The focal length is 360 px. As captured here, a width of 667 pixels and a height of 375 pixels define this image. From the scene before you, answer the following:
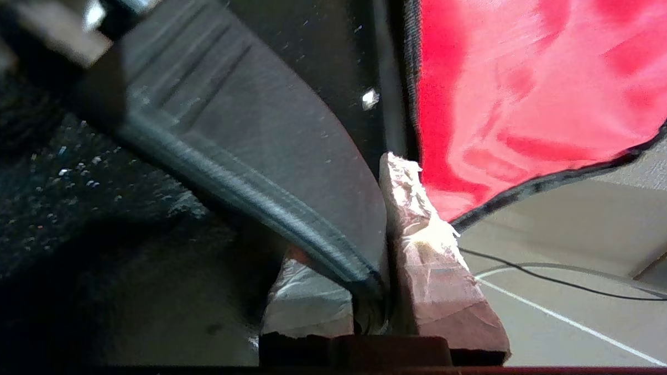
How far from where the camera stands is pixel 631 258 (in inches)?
14.82

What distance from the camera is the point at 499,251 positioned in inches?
21.37

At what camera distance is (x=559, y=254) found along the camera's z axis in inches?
17.82

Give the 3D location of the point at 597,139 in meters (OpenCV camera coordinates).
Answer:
(0.163, -0.030, 0.218)

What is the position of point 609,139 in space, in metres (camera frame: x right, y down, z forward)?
(0.171, -0.030, 0.219)

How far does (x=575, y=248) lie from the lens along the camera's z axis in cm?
42.5

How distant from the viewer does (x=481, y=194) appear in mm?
218

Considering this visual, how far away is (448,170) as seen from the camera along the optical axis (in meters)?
0.202

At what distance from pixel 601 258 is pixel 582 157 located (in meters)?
0.251

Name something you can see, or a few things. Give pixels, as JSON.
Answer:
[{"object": "red lid", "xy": [529, 69]}, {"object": "case", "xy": [241, 125]}]

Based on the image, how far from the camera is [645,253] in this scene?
0.358m

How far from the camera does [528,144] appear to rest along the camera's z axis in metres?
0.214
